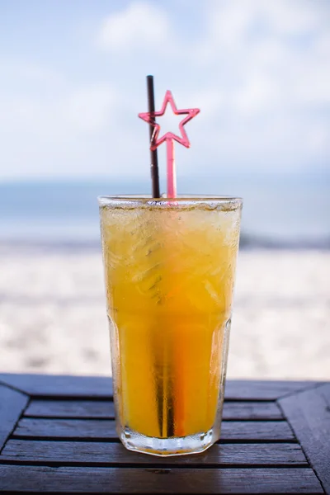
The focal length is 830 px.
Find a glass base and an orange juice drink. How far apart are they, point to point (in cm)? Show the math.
Glass base: pixel (167, 443), depth ≈ 50.2 cm
Orange juice drink: pixel (168, 315), depth ≈ 49.4 cm
Gap in the image plane ≈ 7.8 cm
Depth gap = 50.2 − 49.4 = 0.8 cm
Total distance = √(gap in the image plane² + depth gap²) = √(7.8² + 0.8²) = 7.8 cm
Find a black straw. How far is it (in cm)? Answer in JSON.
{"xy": [151, 134], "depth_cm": 51.5}
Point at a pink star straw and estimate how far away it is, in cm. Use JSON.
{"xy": [169, 137], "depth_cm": 50.5}
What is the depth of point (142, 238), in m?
0.495
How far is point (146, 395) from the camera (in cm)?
50.9
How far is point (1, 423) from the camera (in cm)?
53.4
